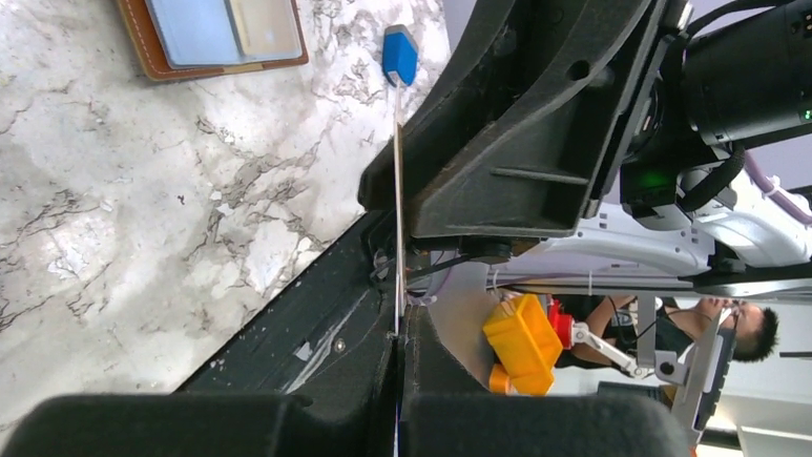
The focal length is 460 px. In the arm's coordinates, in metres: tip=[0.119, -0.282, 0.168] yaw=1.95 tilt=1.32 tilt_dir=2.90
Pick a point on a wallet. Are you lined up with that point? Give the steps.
Wallet: pixel (200, 52)
Spot straight below the gripper: (91, 301)
Error right in the image ≈ 0.039 m
Error up in the image ≈ 0.132 m
Image right, in the arm's axes = (cos(yaw), sin(yaw)) = (cos(1.95), sin(1.95)) = (-0.370, 0.929)
Image up, in the arm's axes = (-sin(yaw), cos(yaw)) = (-0.929, -0.370)
Move = error right · image right + error up · image up = 0.039 · (-0.370, 0.929) + 0.132 · (-0.929, -0.370) = (-0.137, -0.013) m
Goal = tip + move = (0.119, -0.282) + (-0.137, -0.013) = (-0.018, -0.295) m
Length of the move = √((-0.137)² + (-0.013)²) = 0.138 m
Lined up (within 0.02 m)? 0.138 ≥ 0.02, so no
